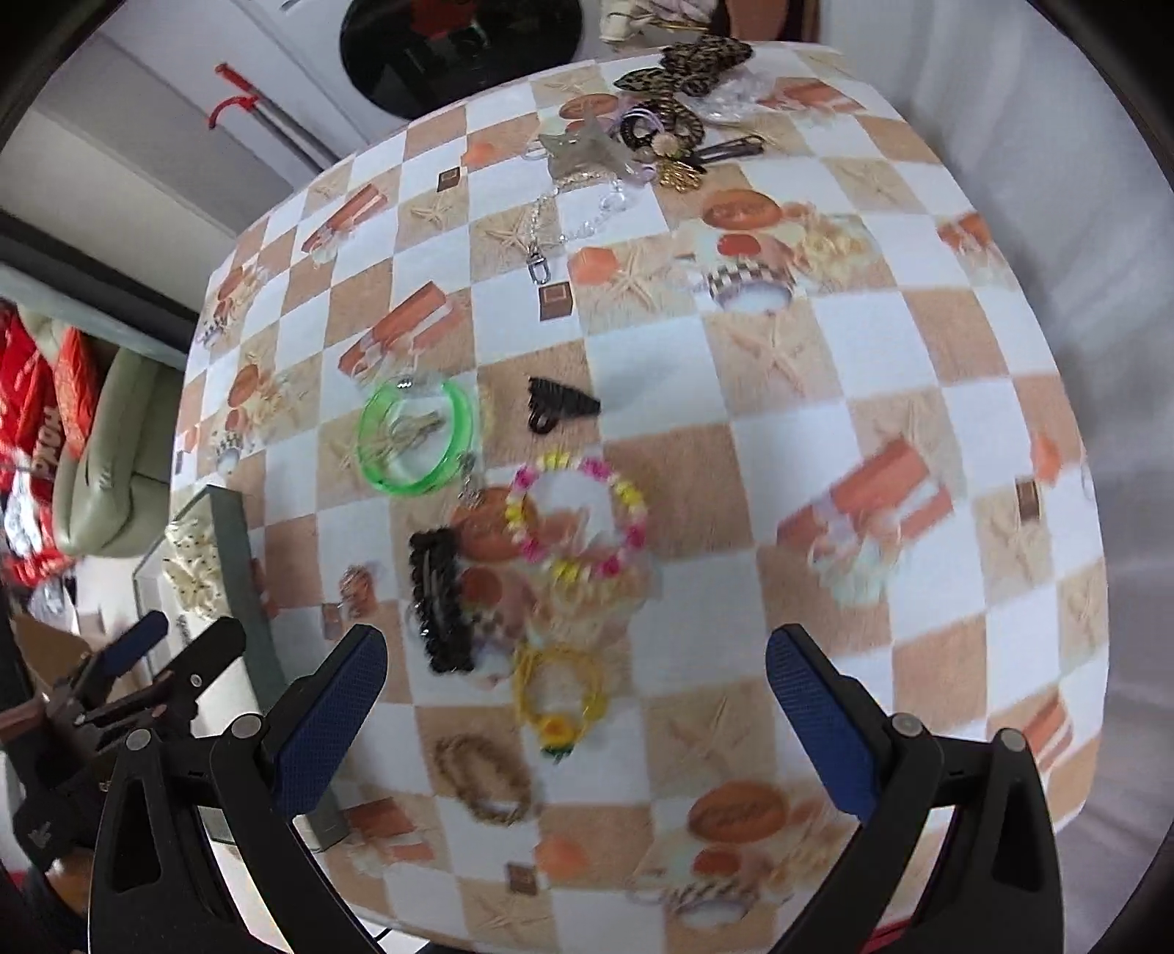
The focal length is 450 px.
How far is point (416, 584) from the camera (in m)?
0.239
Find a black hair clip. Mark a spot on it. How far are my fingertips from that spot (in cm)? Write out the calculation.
Where the fingertips would meet: at (579, 626), depth ≈ 12.9 cm
Black hair clip: at (552, 402), depth ≈ 22.5 cm
Forward = object depth - fingertip depth = 22.5 - 12.9 = 9.6 cm
Right of the fingertips ≈ -1.3 cm
Down from the fingertips ≈ -8.7 cm
Distance = √(forward² + right² + down²) = √(9.6² + (-1.3)² + (-8.7)²) = 13.0 cm
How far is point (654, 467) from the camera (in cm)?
22.4
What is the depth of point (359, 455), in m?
0.266
